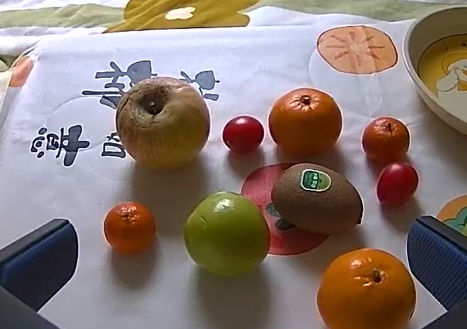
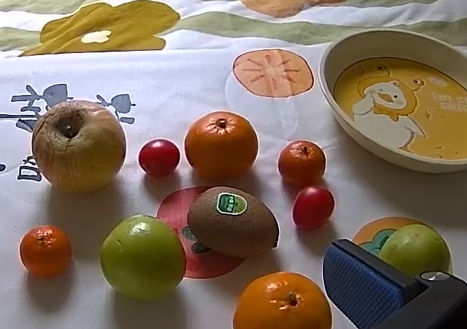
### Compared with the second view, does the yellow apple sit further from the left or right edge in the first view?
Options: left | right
left

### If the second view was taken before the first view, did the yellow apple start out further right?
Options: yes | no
no

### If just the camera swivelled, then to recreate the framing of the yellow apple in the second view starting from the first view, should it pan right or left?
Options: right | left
right

